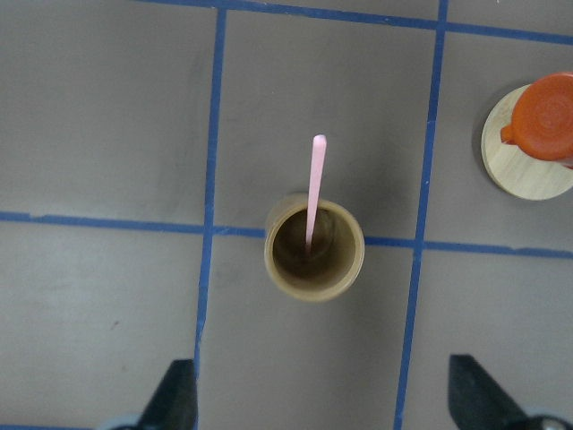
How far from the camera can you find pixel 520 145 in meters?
0.328

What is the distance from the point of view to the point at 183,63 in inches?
17.27

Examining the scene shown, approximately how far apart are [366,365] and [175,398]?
402 mm

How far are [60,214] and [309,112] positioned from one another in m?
0.290

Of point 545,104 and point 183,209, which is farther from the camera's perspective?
point 183,209

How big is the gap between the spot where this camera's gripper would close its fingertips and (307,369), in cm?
34.1

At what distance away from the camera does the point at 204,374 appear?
47.3 centimetres

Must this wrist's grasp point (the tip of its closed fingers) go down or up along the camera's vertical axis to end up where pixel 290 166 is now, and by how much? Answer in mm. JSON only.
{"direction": "up", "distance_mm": 111}

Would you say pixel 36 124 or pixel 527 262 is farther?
pixel 527 262

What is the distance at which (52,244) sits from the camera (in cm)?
45.0

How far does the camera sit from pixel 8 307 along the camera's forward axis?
45.4cm

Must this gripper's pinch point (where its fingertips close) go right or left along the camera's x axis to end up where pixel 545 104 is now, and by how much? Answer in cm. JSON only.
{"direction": "right", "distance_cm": 18.3}

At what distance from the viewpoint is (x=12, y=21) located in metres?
0.425

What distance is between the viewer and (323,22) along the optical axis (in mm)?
443

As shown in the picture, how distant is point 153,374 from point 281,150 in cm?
28.9

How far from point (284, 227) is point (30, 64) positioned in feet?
1.032

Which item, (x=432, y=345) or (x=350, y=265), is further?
(x=432, y=345)

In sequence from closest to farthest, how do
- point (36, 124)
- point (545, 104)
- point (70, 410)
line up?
1. point (545, 104)
2. point (36, 124)
3. point (70, 410)

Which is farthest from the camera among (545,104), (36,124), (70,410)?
(70,410)

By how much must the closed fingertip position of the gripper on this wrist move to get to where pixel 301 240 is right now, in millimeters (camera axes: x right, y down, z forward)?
(2, -30, 293)

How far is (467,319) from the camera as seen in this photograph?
484mm

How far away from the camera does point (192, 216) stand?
0.455 meters

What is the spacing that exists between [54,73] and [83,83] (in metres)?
0.032

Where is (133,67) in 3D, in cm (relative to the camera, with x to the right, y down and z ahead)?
(-16.2, -15.5, 43.7)

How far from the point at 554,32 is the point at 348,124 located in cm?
25.1

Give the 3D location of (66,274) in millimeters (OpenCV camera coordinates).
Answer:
(-242, 65, 454)

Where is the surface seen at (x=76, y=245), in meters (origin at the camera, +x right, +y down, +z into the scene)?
(-0.230, 0.033, 0.451)
